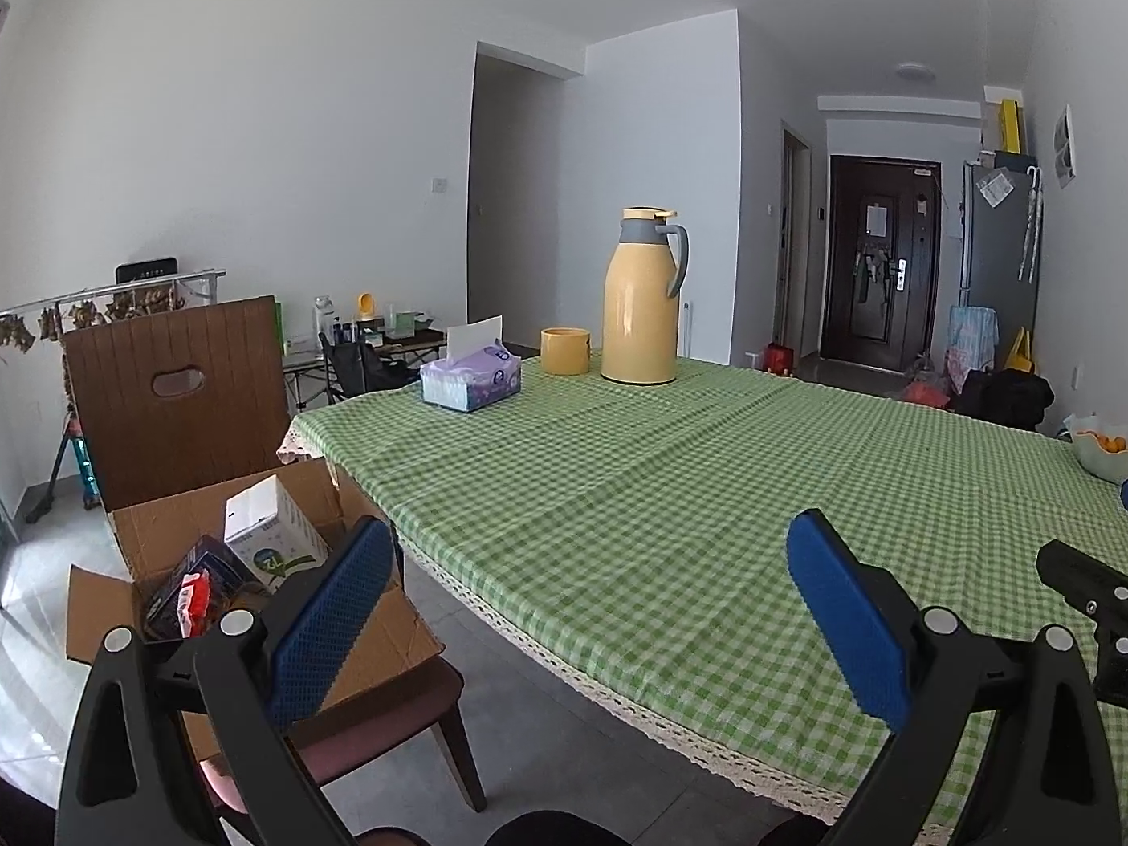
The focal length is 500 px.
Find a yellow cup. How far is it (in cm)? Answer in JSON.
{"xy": [566, 351], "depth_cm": 92.2}
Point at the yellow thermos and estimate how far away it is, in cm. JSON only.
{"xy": [642, 298], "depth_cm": 84.4}
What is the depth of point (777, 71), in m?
3.17
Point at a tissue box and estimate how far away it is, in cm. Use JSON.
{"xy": [471, 383], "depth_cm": 69.2}
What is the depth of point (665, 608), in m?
0.32
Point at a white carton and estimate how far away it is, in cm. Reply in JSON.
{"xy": [273, 535], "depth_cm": 39.7}
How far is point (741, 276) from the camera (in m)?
3.11
